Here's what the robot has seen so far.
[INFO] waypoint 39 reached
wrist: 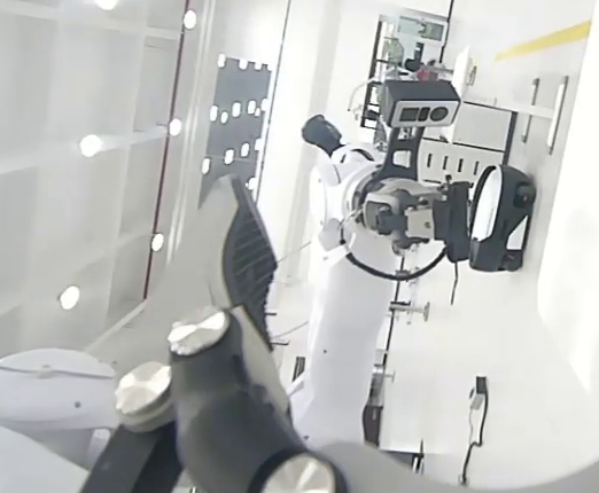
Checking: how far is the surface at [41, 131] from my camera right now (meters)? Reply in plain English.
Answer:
Close to 5.77 m.
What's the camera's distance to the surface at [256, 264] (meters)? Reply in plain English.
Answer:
0.12 m from the camera.
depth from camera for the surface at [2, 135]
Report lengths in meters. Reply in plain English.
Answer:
About 5.43 m from the camera.
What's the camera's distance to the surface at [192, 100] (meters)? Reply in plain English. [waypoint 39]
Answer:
Maybe 7.45 m.
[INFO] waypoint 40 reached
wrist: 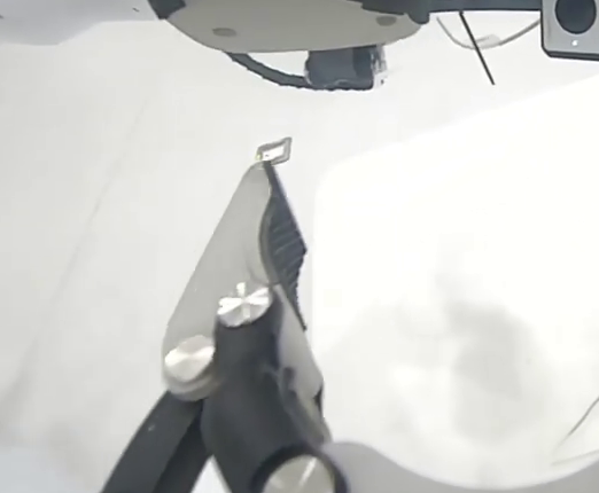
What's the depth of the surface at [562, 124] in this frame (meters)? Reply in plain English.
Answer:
Depth: 0.54 m.
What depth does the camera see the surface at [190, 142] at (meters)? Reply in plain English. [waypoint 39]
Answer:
Roughly 7.63 m from the viewpoint.
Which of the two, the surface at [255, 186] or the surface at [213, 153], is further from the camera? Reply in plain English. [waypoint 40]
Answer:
The more distant is the surface at [213, 153].
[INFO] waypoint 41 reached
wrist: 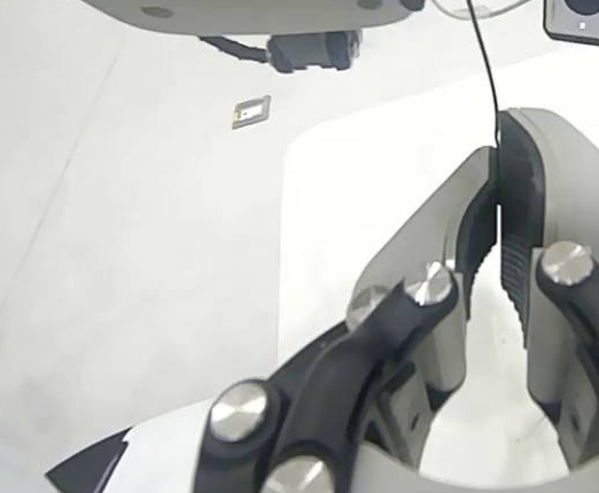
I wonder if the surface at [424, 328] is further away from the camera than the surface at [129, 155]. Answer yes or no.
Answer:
no
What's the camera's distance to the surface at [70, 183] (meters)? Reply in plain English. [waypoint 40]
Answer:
I'd say 2.32 m.
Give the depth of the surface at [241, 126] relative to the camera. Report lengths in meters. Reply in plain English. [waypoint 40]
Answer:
It's about 2.11 m away.
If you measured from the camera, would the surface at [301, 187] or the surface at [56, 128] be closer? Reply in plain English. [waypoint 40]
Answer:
The surface at [301, 187] is in front.
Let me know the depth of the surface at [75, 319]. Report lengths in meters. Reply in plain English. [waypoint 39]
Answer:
6.60 m, roughly.
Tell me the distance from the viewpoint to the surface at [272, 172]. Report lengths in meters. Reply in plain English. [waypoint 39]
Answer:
7.62 m.
